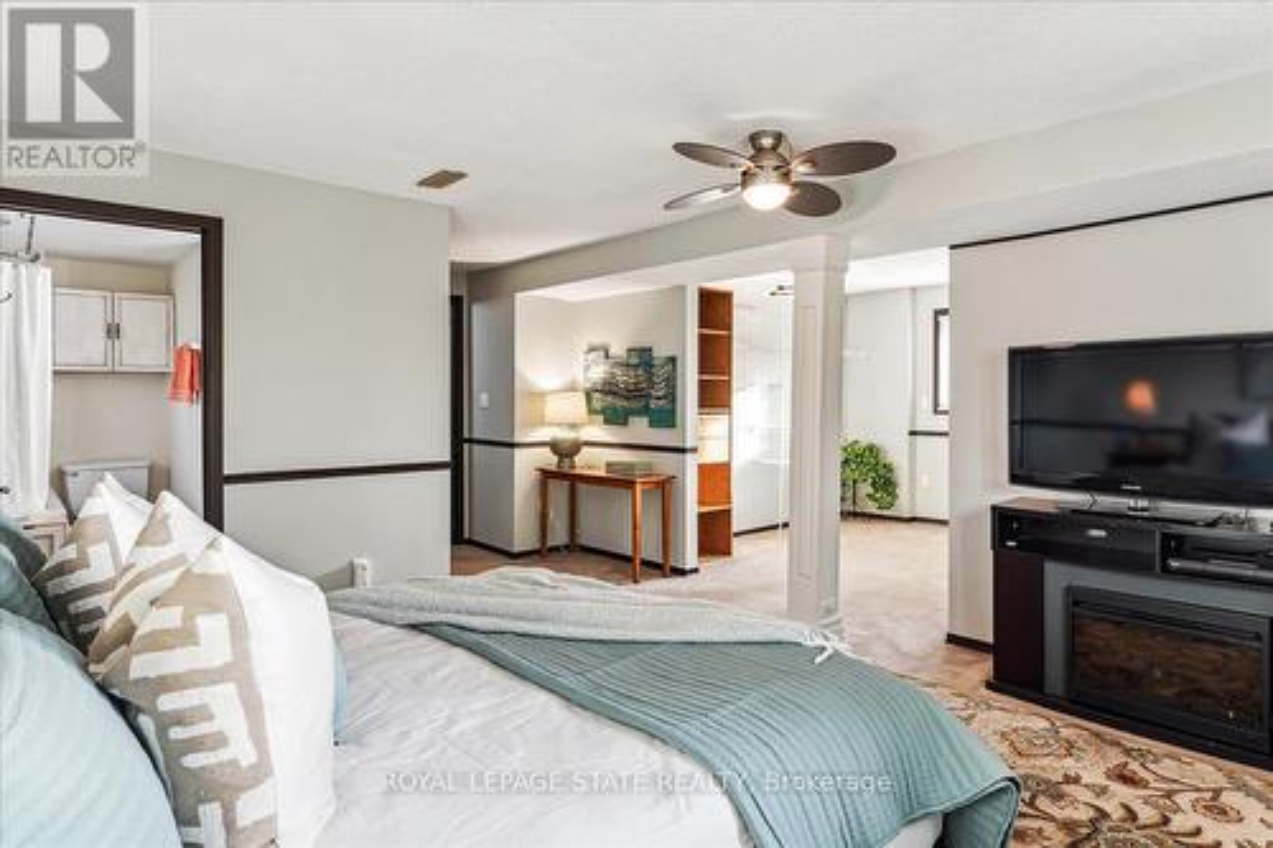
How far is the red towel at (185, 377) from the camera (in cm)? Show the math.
Endpoints: (190, 343), (183, 403)
Physical size ≈ 29.0 cm
Size in pixels = sqrt((190 - 183)^2 + (403 - 343)^2) = 60 px
Focal length ≈ 760 px
Depth = focal length * physical size / size in pixels = 760 * 29.0 / 60 = 367.3 cm
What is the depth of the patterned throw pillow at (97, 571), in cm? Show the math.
Endpoints: (133, 493), (62, 635)
Physical size ≈ 28.2 cm
Size in pixels = sqrt((133 - 62)^2 + (635 - 493)^2) = 159 px
Depth = focal length * physical size / size in pixels = 760 * 28.2 / 159 = 134.8 cm
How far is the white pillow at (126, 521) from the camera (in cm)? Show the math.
Endpoints: (104, 474), (131, 550)
Physical size ≈ 15.5 cm
Size in pixels = sqrt((131 - 104)^2 + (550 - 474)^2) = 81 px
Depth = focal length * physical size / size in pixels = 760 * 15.5 / 81 = 145.4 cm
